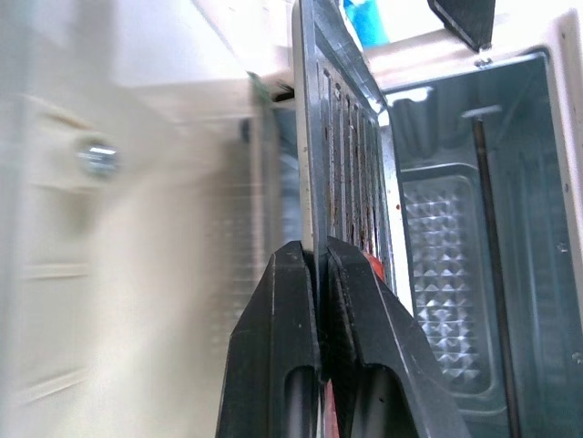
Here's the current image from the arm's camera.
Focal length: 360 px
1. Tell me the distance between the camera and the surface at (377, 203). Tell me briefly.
Close to 18.5 cm.
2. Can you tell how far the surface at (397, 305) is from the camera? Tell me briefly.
I'd say 6.8 cm.
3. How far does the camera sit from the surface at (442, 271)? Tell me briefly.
It's 42.1 cm away.
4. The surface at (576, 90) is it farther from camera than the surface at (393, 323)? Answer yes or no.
Yes
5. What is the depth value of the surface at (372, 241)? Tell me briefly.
Maybe 16.6 cm.
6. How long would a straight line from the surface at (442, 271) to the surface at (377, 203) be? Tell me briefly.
That's roughly 28.1 cm.
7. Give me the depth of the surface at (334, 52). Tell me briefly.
The surface at (334, 52) sits about 13.5 cm away.
